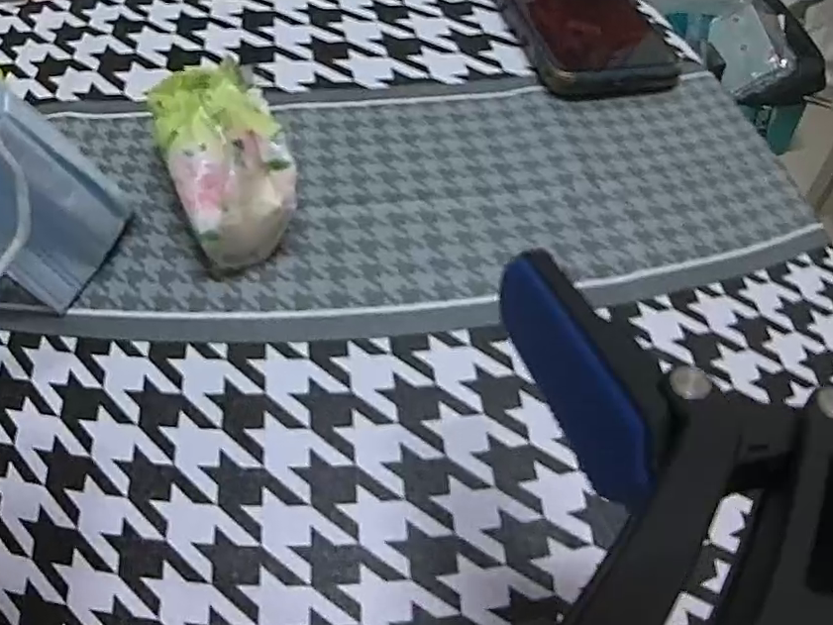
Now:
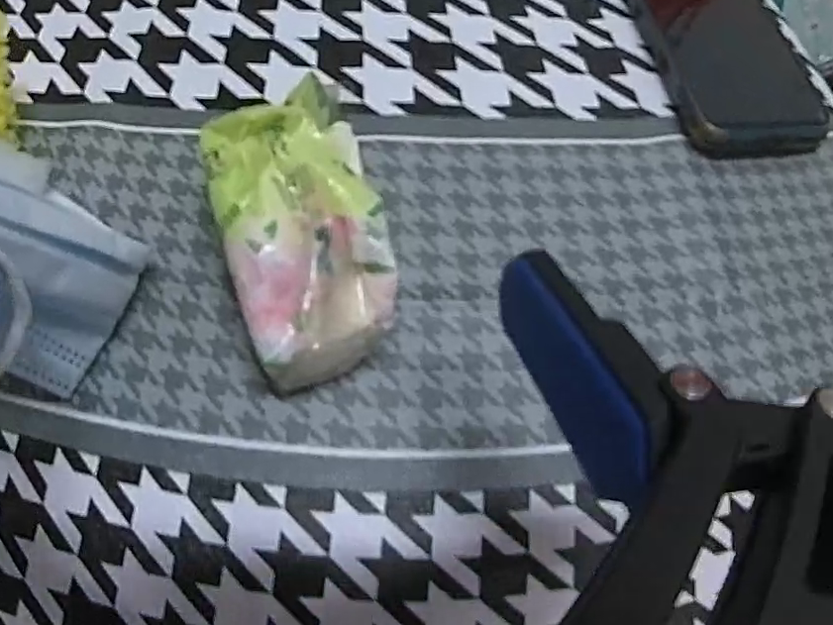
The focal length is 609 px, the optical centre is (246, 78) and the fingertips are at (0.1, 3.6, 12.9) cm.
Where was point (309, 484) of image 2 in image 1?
[245, 340]
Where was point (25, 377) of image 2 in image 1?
[16, 283]
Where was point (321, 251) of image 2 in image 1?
[236, 153]
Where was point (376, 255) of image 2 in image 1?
[277, 154]
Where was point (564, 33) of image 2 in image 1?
[439, 27]
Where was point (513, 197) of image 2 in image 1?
[395, 137]
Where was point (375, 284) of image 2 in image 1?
[279, 176]
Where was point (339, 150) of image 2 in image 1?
[251, 100]
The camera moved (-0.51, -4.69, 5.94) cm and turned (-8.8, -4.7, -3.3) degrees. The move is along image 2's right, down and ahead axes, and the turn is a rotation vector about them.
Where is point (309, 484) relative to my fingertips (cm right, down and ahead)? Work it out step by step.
Same point in image 1: (245, 340)
Lens distortion: too large to triangulate
Depth by eye ≈ 12.5 cm
Right of the camera ≈ 1.6 cm
Down from the camera ≈ 10.0 cm
From the fingertips = (right, down, depth) − fingertips = (1.6, 10.0, 12.5) − (0.1, 3.6, 12.9) = (1.5, 6.4, -0.4) cm
If I closed now, would that point be between the fingertips? no
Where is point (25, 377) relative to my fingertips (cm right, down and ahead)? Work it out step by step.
Same point in image 1: (16, 283)
Lens distortion: too large to triangulate
Depth by eye ≈ 13.7 cm
Right of the camera ≈ -5.8 cm
Down from the camera ≈ 7.8 cm
From the fingertips = (right, down, depth) − fingertips = (-5.8, 7.8, 13.7) − (0.1, 3.6, 12.9) = (-5.9, 4.2, 0.8) cm
If I closed now, would that point be between the fingertips? no
